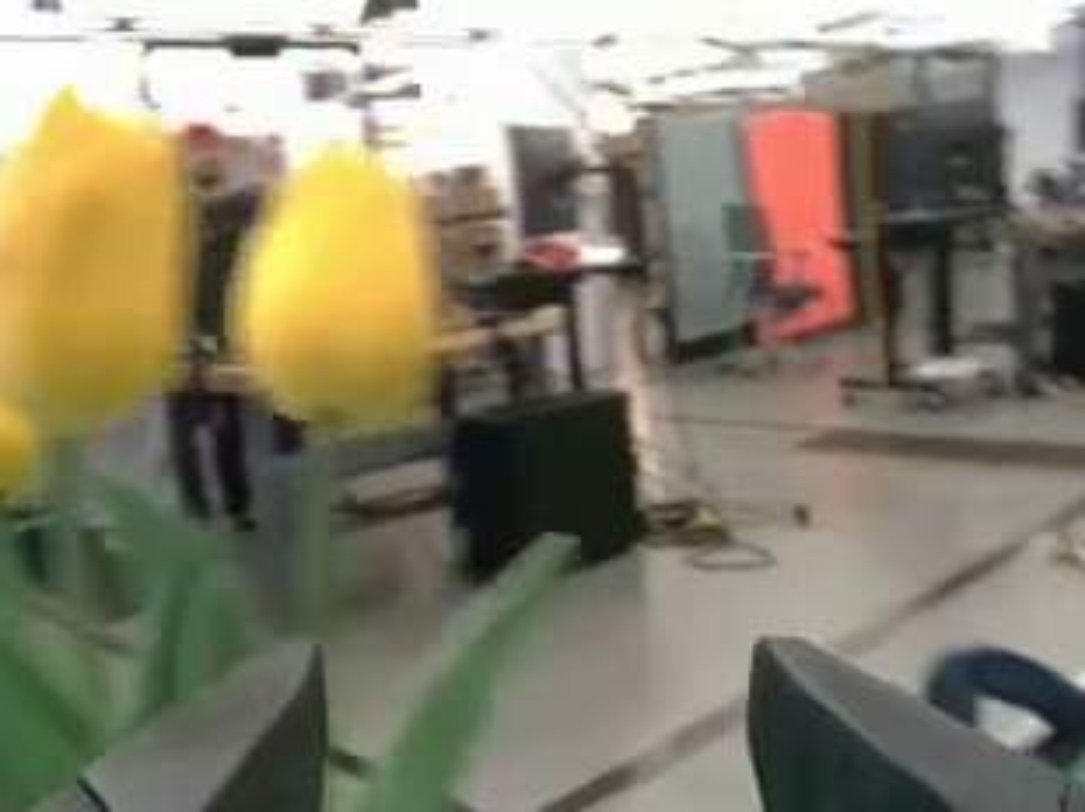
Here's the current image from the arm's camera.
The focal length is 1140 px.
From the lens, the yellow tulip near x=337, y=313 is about 18.0 centimeters away.
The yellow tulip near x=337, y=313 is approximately 3.3 centimeters in width.
